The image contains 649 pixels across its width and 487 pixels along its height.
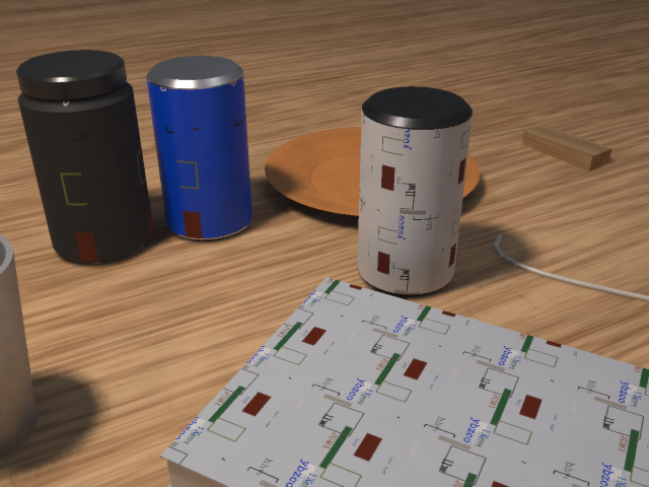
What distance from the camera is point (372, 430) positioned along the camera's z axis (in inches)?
12.54

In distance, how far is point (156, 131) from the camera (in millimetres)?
477

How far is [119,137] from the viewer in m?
0.447

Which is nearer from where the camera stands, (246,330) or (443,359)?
(443,359)

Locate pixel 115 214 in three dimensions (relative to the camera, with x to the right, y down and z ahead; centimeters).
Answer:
(-14.2, -2.0, 46.6)

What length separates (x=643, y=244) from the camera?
0.507 m

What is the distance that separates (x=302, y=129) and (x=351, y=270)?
0.267 m

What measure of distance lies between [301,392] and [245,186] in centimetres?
20.8

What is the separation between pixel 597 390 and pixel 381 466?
0.395 ft

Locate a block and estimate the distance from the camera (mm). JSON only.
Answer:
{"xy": [567, 147], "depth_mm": 627}

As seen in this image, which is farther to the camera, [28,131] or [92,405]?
[28,131]

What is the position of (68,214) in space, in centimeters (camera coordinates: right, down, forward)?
(-17.1, -1.9, 45.9)

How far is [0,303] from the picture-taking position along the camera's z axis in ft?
0.978

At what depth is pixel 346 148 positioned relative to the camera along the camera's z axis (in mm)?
642

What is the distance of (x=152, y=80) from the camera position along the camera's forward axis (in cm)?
45.8

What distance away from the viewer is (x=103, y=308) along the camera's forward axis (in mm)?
439

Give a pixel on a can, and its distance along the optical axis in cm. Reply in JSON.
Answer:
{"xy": [202, 145], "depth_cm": 46.8}

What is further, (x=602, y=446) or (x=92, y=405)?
(x=92, y=405)

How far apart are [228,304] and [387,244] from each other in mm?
109

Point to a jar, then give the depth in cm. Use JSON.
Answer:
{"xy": [86, 153], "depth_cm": 43.8}
